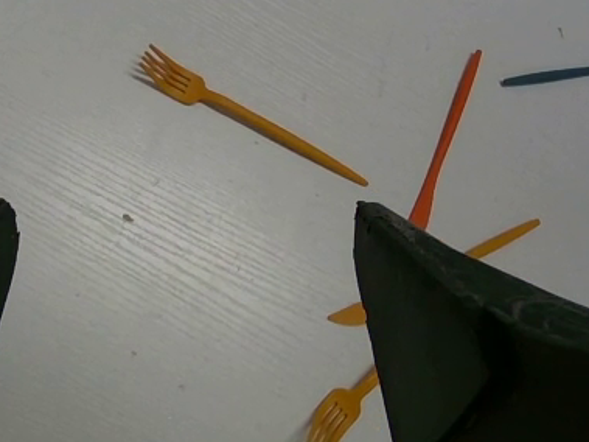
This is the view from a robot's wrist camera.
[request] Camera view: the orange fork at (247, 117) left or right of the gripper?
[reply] right
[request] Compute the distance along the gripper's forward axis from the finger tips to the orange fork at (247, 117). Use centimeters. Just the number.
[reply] 19.6
